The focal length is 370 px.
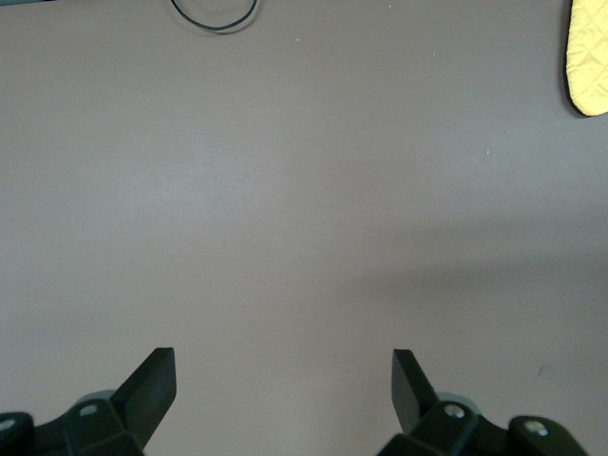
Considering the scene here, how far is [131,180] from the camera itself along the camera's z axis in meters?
0.618

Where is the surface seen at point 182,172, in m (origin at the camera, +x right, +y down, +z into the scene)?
(-0.207, -0.100, 0.614)

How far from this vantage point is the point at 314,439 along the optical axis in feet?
2.102

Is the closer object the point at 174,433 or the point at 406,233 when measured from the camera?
the point at 406,233

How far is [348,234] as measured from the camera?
2.006 ft

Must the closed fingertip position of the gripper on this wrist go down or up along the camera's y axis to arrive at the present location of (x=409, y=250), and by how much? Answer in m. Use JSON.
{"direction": "up", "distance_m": 0.032}

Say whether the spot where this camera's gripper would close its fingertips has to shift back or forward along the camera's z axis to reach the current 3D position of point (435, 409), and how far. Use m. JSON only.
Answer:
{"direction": "back", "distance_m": 0.056}

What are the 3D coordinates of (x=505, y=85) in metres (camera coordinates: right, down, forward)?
(0.320, -0.235, 0.588)

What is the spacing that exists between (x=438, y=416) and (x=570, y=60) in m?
0.681

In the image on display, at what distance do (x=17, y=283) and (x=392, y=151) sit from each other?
684 millimetres

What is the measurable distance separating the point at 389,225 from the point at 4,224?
2.166 ft

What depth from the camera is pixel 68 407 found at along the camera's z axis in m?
0.651

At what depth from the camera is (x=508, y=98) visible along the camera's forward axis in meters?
0.589

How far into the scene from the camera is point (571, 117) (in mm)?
588

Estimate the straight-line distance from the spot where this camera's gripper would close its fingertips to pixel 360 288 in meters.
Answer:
0.465

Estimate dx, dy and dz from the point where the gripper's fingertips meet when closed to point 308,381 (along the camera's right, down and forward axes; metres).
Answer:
(0.013, 0.195, 0.468)

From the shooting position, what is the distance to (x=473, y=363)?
24.47 inches

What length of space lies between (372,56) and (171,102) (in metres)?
0.338

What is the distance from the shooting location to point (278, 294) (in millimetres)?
623

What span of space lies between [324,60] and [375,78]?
0.289ft

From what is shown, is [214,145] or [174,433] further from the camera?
[174,433]

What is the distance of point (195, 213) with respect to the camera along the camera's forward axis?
2.029 ft

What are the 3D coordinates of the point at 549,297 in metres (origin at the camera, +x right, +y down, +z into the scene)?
(0.405, 0.110, 0.610)

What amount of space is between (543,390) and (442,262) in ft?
0.931
